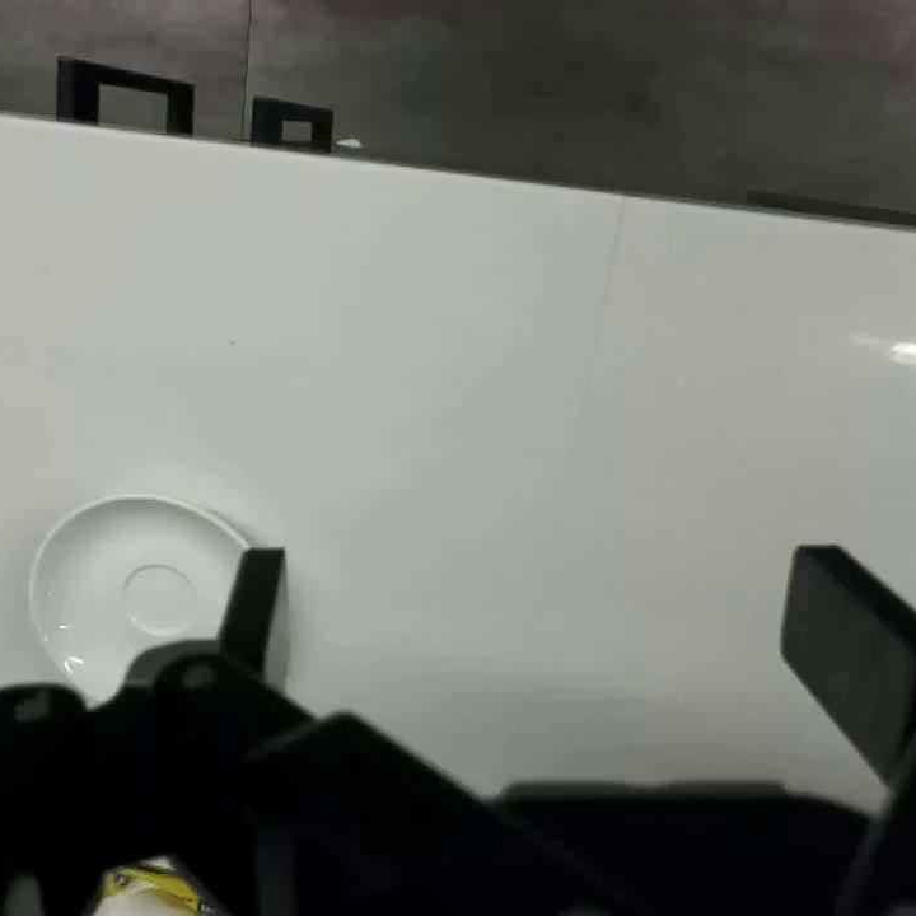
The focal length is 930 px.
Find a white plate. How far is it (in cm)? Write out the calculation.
Position in the image: (136, 557)
Endpoints: (38, 635), (228, 525)
Size in pixels = √((228 − 38)² + (635 − 525)²) = 220 px
Physical size ≈ 11.1 cm
Depth = focal length × physical size / size in pixels = 930 × 11.1 / 220 = 46.9 cm
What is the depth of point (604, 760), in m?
0.46
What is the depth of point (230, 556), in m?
0.45
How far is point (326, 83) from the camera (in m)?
1.22
